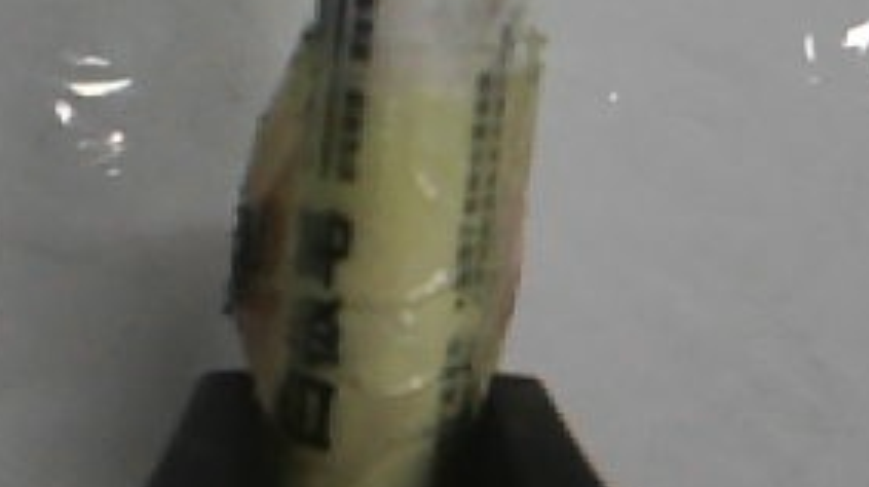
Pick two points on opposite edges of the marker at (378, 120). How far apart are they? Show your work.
True size ≈ 1.9 cm
Edges: (265, 108), (535, 138)
Apparent size = √((535 - 265)² + (138 - 108)²) = 272 px
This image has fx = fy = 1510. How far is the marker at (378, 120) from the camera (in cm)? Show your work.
Depth = focal length · true size / apparent size = 1510 · 1.9 / 272 = 10.5 cm
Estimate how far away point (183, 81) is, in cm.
16.6
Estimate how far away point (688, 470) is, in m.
0.182
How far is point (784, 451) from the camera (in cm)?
18.6
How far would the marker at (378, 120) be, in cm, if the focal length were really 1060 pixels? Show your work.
Depth = focal length · true size / apparent size = 1060 · 1.9 / 272 = 7.4 cm
